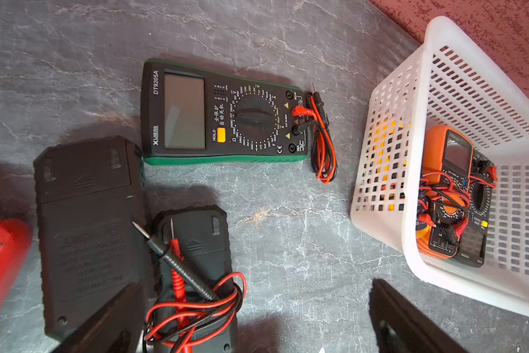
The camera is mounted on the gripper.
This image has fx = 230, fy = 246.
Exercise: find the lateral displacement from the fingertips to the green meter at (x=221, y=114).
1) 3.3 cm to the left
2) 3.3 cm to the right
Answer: 1
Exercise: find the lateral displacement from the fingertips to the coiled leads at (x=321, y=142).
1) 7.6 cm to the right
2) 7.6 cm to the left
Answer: 1
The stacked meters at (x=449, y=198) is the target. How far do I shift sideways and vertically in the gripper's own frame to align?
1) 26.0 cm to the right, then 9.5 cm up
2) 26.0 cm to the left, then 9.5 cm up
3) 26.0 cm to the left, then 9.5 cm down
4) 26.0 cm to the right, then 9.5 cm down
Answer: 4
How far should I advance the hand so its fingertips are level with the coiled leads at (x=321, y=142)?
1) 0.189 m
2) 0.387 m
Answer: 1
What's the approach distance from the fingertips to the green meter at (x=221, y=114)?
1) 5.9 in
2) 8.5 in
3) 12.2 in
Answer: 1
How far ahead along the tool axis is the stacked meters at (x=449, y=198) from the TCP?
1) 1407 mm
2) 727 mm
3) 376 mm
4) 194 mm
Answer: 4
